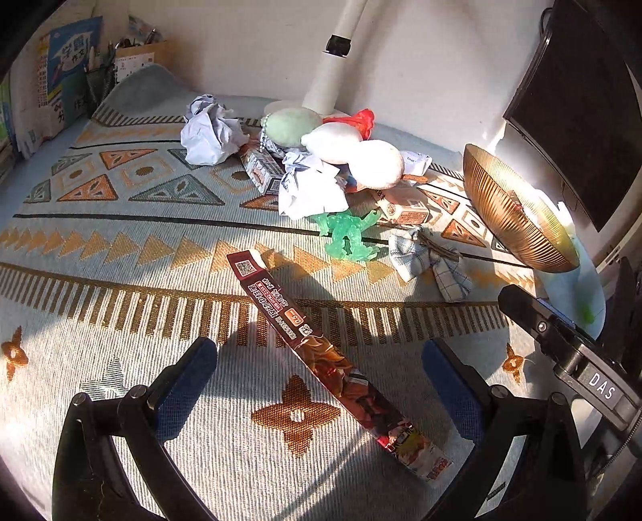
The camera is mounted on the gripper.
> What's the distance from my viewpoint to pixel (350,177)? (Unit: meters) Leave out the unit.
0.193
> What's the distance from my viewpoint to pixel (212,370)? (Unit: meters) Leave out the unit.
0.098
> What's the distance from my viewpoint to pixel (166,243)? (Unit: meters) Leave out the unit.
0.141
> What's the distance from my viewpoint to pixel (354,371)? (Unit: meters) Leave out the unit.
0.109
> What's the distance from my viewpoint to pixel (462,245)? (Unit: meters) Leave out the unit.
0.238
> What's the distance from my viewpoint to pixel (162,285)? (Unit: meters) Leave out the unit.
0.124
